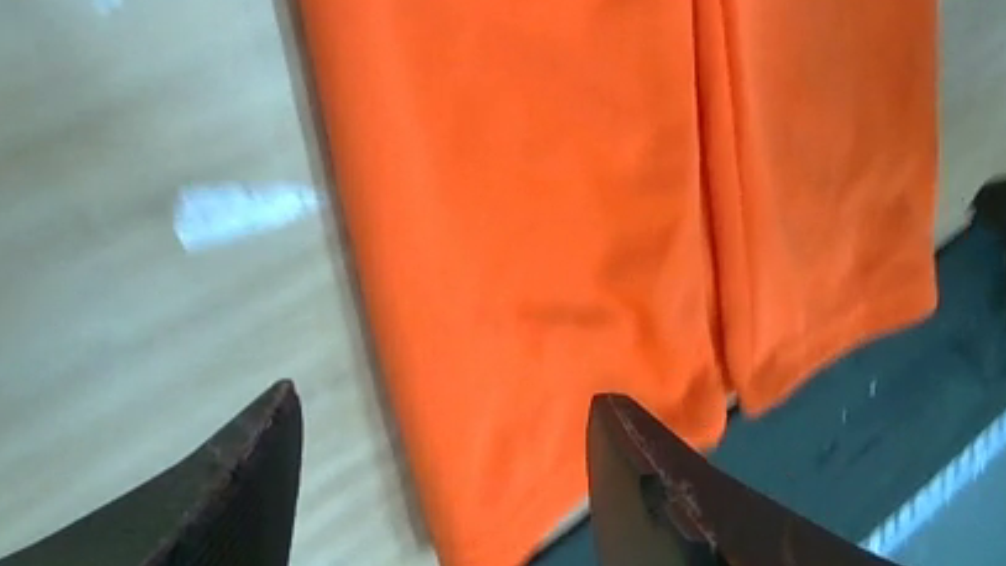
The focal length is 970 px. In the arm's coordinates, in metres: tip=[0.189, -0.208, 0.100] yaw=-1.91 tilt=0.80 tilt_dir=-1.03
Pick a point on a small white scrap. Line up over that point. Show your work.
Small white scrap: pixel (240, 211)
Going straight down, the gripper lands at: (238, 269)
Gap right in the picture ≈ 0.002 m
Gap up in the picture ≈ 0.013 m
Picture right, in the arm's axes = (cos(yaw), sin(yaw)) = (cos(-1.91), sin(-1.91)) = (-0.333, -0.943)
Picture up, in the arm's axes = (-sin(yaw), cos(yaw)) = (0.943, -0.333)
Move = gap right × picture right + gap up × picture up = 0.002 × (-0.333, -0.943) + 0.013 × (0.943, -0.333) = (0.012, -0.006) m
Goal = tip + move = (0.189, -0.208) + (0.012, -0.006) = (0.201, -0.214) m
Length of the move = √(0.012² + (-0.006)²) = 0.013 m
Lined up already (within 0.02 m)? 0.013 < 0.02, so yes
